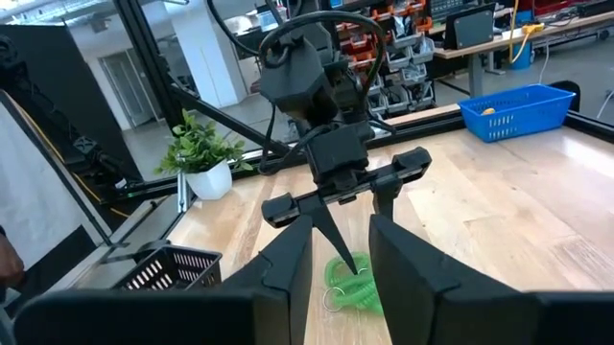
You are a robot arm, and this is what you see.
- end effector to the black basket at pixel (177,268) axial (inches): 9.5
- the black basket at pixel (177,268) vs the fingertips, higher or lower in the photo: lower
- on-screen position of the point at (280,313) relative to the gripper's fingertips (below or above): below
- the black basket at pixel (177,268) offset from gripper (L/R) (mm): 184 to the left
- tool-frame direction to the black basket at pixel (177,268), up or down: down
